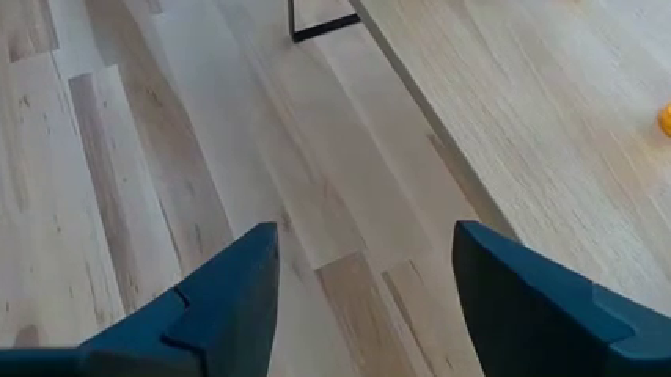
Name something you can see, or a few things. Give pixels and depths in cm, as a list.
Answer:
- table (80, 123): 42.2 cm

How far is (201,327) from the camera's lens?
2.50 inches

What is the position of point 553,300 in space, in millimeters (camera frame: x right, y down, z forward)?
(30, 15, 71)

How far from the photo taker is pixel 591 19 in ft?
0.977

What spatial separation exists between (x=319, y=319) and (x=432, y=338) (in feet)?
0.258

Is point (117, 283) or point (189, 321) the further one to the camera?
point (117, 283)

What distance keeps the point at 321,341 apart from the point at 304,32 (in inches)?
11.17

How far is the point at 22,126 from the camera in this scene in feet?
1.372

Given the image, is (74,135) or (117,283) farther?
(74,135)

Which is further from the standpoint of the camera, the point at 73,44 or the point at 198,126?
the point at 73,44

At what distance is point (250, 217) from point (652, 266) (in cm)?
26.0

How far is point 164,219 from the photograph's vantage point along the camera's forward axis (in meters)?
0.386

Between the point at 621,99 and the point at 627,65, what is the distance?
0.086ft

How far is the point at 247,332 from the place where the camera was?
7.8 centimetres

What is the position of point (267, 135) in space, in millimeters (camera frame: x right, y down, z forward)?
(-57, -44, 424)

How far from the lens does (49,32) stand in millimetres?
466

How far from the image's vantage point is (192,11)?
486 mm

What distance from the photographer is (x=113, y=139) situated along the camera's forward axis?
0.417 m
